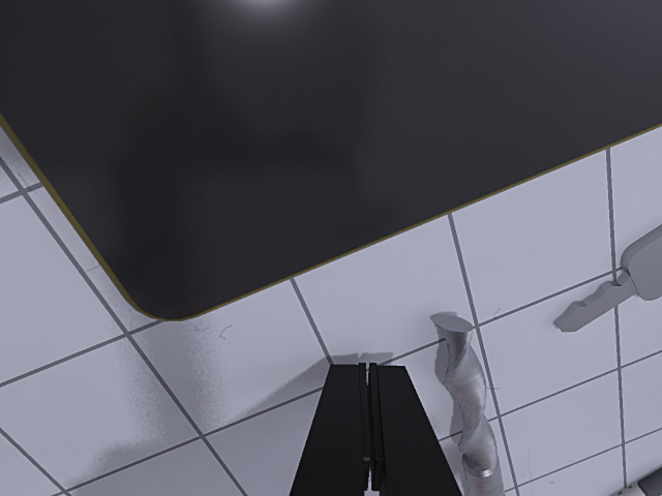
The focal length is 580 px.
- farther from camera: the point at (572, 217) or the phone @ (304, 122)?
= point at (572, 217)
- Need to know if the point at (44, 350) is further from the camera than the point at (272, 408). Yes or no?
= No
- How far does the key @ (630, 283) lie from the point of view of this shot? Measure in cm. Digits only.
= 15.0
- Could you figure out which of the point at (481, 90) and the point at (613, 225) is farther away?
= point at (613, 225)
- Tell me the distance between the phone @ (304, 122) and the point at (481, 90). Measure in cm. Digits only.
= 3.4
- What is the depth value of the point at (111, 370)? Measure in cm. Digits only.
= 13.3
